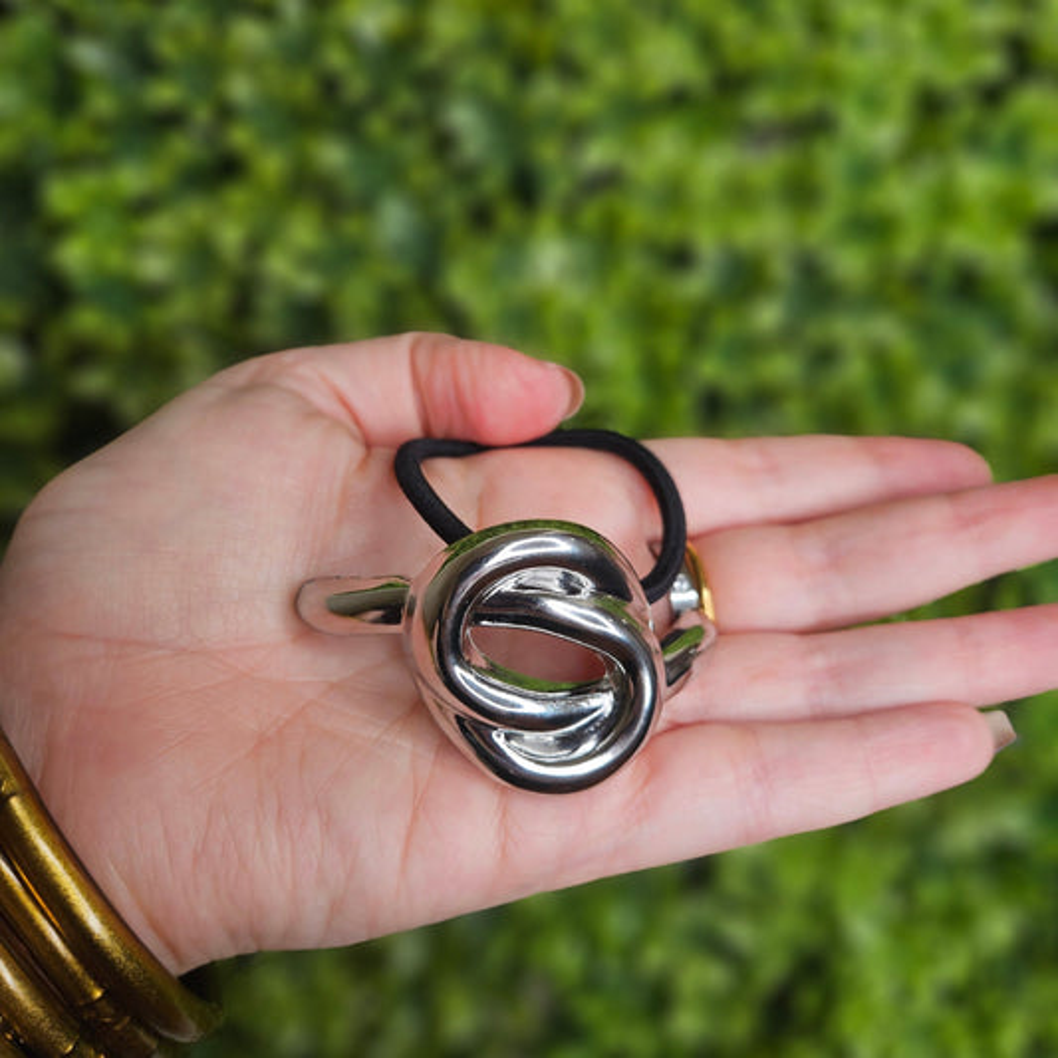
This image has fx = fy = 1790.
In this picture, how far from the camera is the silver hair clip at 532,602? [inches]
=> 11.4 inches.
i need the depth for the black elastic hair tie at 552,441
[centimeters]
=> 34.4 centimeters.
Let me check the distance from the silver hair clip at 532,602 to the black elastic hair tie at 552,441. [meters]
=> 0.061 meters.
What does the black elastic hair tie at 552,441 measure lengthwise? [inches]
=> 2.1 inches.
